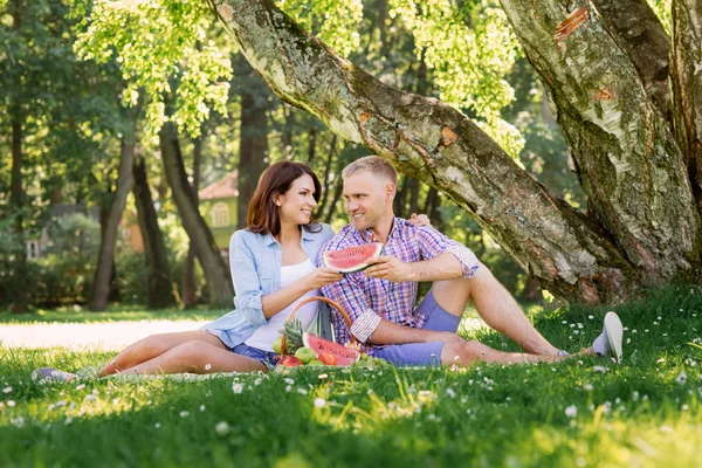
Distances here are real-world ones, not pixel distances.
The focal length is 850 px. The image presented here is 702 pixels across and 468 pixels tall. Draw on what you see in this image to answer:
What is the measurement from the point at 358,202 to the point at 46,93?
15.3 meters

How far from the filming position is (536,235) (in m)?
7.05

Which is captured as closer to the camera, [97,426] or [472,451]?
[472,451]

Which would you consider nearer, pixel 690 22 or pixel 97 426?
pixel 97 426

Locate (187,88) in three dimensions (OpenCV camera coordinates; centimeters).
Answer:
(-219, -196, 1145)

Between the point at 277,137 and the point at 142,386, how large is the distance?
73.1ft

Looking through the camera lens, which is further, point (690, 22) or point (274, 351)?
point (690, 22)

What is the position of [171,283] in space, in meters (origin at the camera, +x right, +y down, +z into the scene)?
(-5.68, 1.57, 26.98)

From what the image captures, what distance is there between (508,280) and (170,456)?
27.0m

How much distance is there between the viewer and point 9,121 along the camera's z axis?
22.0 m

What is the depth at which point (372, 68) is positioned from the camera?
2169 centimetres

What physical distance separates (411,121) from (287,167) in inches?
55.0

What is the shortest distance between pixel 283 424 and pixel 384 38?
2063 centimetres

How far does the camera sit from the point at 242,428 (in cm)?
315

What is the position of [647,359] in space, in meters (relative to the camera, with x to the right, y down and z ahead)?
(1.68, 0.71, 4.82)

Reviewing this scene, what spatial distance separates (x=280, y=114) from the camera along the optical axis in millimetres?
26156

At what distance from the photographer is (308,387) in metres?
4.14

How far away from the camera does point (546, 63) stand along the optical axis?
22.2 ft

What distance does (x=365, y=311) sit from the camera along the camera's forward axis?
5711mm

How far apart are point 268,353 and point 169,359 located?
0.79m

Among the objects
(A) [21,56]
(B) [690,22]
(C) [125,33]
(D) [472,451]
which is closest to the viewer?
(D) [472,451]

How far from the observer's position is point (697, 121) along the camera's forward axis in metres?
7.03

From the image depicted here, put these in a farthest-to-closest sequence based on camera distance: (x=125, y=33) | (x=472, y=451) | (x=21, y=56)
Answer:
1. (x=21, y=56)
2. (x=125, y=33)
3. (x=472, y=451)
